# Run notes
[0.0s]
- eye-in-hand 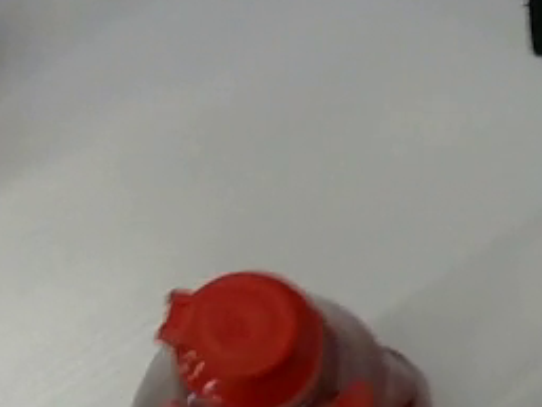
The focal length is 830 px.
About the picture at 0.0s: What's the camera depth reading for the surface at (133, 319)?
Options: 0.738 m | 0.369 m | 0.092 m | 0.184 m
0.369 m
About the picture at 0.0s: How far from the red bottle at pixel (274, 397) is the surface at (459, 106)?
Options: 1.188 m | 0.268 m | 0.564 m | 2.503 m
0.268 m
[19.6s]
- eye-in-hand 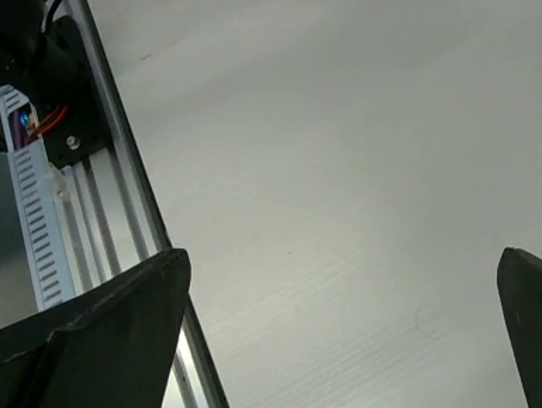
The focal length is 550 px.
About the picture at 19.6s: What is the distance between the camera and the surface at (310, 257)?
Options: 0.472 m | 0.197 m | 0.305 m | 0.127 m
0.472 m
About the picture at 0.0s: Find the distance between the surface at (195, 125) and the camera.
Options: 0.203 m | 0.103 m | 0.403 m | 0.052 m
0.403 m
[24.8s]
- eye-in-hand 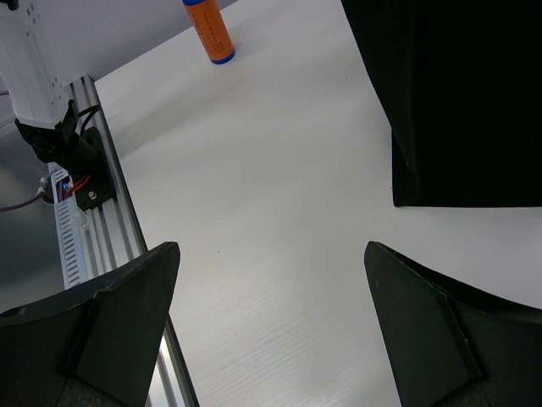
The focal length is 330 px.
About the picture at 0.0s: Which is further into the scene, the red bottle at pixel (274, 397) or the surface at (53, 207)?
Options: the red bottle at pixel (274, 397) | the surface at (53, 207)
the surface at (53, 207)
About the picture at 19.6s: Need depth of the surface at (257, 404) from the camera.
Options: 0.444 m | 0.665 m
0.444 m
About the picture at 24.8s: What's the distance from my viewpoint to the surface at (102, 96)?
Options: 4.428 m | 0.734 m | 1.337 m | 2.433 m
0.734 m
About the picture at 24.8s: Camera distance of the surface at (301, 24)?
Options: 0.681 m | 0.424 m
0.681 m
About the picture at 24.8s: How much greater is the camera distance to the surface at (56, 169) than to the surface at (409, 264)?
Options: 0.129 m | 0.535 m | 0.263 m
0.535 m
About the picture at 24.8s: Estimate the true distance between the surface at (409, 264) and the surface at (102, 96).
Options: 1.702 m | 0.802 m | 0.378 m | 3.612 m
0.802 m
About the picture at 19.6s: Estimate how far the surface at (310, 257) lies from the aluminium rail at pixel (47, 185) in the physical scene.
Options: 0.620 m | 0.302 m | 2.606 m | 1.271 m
0.302 m
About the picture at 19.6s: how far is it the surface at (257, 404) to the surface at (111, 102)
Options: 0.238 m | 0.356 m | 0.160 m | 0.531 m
0.356 m
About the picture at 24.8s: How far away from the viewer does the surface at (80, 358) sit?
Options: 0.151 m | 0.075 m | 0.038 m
0.075 m
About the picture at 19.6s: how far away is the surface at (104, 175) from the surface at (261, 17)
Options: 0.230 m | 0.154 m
0.230 m
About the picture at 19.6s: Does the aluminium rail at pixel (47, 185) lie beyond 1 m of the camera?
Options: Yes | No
No
